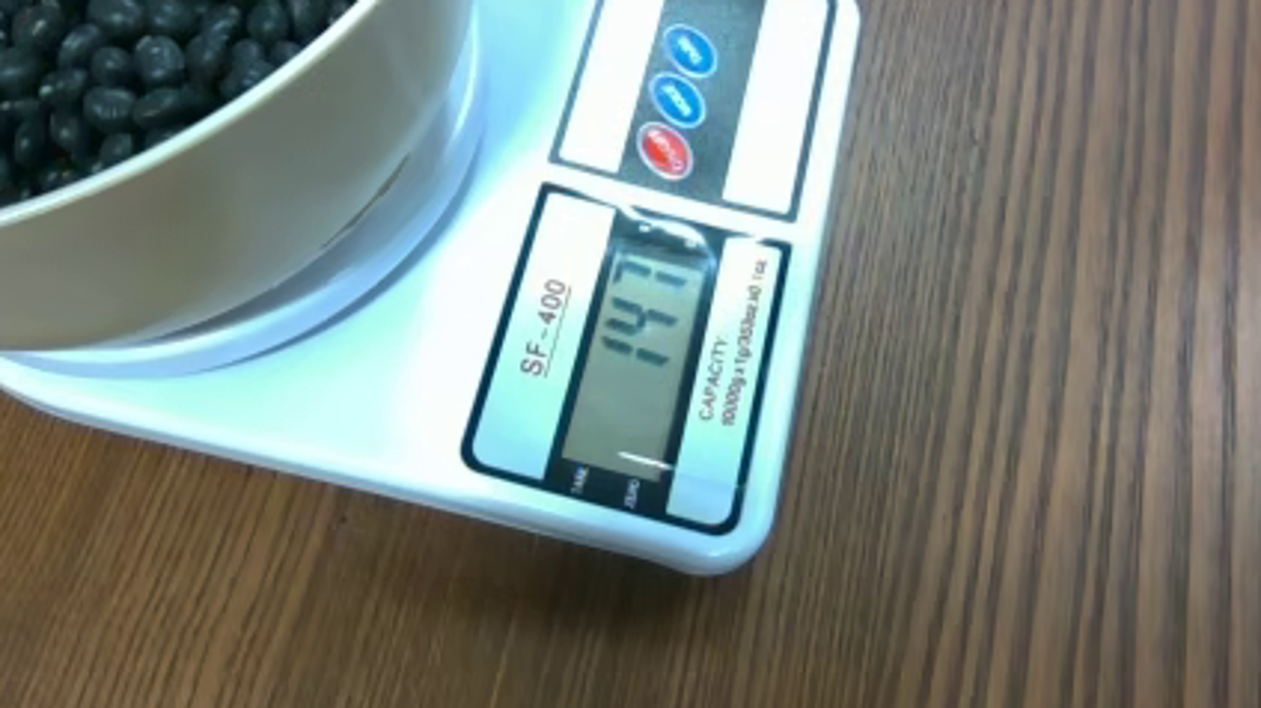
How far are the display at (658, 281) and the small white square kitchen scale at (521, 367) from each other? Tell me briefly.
Best guess: 35 mm.
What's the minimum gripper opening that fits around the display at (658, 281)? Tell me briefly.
roughly 20 mm
